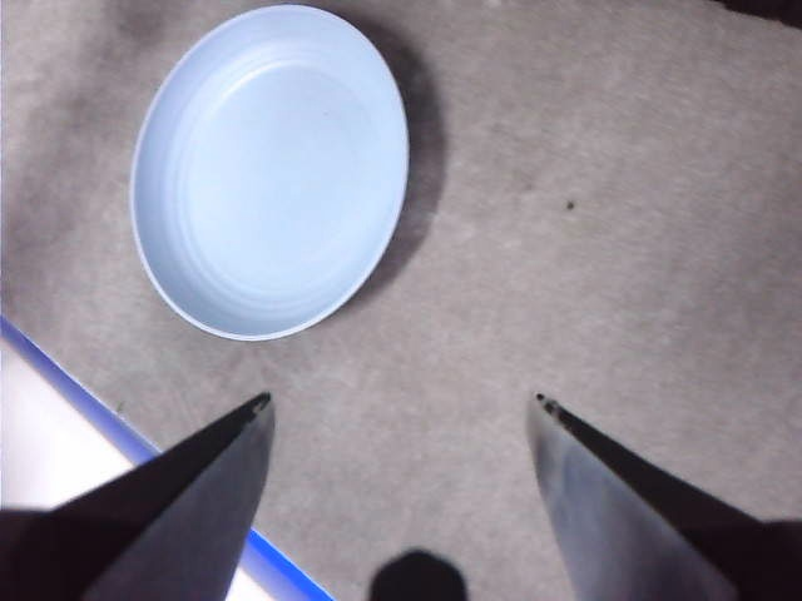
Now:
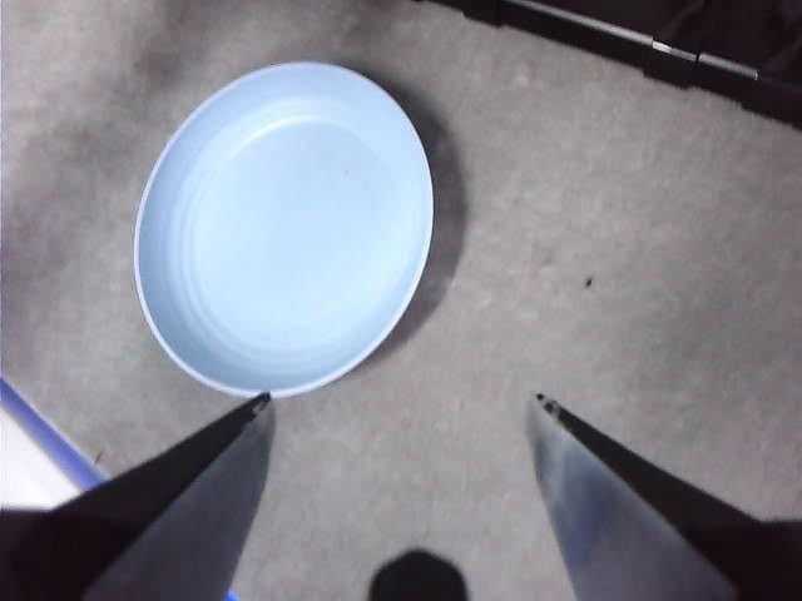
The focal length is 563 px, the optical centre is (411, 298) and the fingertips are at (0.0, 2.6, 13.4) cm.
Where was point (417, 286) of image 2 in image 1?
[395, 226]
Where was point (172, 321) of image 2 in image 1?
[172, 274]
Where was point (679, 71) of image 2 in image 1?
out of view
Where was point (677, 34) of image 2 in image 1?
out of view
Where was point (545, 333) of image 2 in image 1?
[529, 260]
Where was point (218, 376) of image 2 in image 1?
[218, 323]
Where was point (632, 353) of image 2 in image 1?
[617, 274]
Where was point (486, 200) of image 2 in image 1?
[465, 130]
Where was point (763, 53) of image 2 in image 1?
out of view
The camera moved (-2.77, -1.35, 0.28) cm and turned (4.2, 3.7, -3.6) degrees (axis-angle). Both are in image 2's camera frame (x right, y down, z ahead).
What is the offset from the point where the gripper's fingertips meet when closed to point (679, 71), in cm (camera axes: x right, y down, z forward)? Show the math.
In image 1: out of view, so can't triangulate
Estimated depth ≈ 28.7 cm
Right of the camera = (x − centre x) × depth / focal length = (679 − 411) × 28.7 / 563 = 13.7 cm
Down from the camera = (y − centre y) × depth / focal length = (71 − 298) × 28.7 / 563 = -11.6 cm
From the fingertips = (right, down, depth) − fingertips = (13.7, -11.6, 28.7) − (0.0, 2.6, 13.4) = (13.7, -14.2, 15.3) cm
If I closed now, would that point be between the fingertips? no
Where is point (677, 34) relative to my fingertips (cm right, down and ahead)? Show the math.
In image 1: out of view, so can't triangulate
Estimated depth ≈ 27.7 cm
Right of the camera = (x − centre x) × depth / focal length = (677 − 411) × 27.7 / 563 = 13.1 cm
Down from the camera = (y − centre y) × depth / focal length = (34 − 298) × 27.7 / 563 = -13.0 cm
From the fingertips = (right, down, depth) − fingertips = (13.1, -13.0, 27.7) − (0.0, 2.6, 13.4) = (13.1, -15.6, 14.3) cm
If I closed now, would that point be between the fingertips? no
